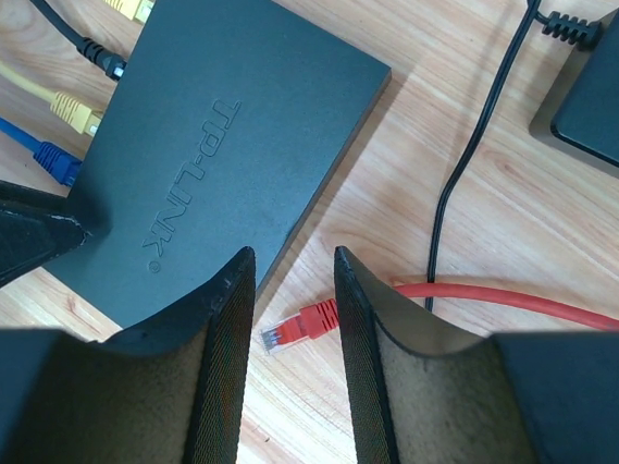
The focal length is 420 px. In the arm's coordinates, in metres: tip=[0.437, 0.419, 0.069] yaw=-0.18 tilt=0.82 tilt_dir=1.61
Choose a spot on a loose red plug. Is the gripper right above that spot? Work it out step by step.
Loose red plug: at (302, 325)
Where the gripper would land: (318, 238)
Offset right in the image ≈ -0.003 m
Offset up in the image ≈ -0.034 m
Image right, in the arm's axes = (cos(yaw), sin(yaw)) = (cos(-0.18), sin(-0.18)) = (0.984, -0.179)
Image up, in the arm's axes = (-sin(yaw), cos(yaw)) = (0.179, 0.984)
Move = offset right · image right + offset up · image up = -0.003 · (0.984, -0.179) + (-0.034) · (0.179, 0.984) = (-0.009, -0.033) m
Target = tip + move = (0.437, 0.419) + (-0.009, -0.033) = (0.428, 0.386) m
Length of the move = √((-0.009)² + (-0.033)²) = 0.034 m
Lined up (within 0.02 m)? 0.034 ≥ 0.02, so no
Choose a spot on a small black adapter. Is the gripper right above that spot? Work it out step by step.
Small black adapter: at (602, 94)
Where the gripper would land: (318, 238)
Offset right in the image ≈ 0.098 m
Offset up in the image ≈ 0.054 m
Image right, in the arm's axes = (cos(yaw), sin(yaw)) = (cos(-0.18), sin(-0.18)) = (0.984, -0.179)
Image up, in the arm's axes = (-sin(yaw), cos(yaw)) = (0.179, 0.984)
Move = offset right · image right + offset up · image up = 0.098 · (0.984, -0.179) + 0.054 · (0.179, 0.984) = (0.106, 0.036) m
Target = tip + move = (0.437, 0.419) + (0.106, 0.036) = (0.543, 0.455) m
Length of the move = √(0.106² + 0.036²) = 0.112 m
Lined up (within 0.02 m)? 0.112 ≥ 0.02, so no
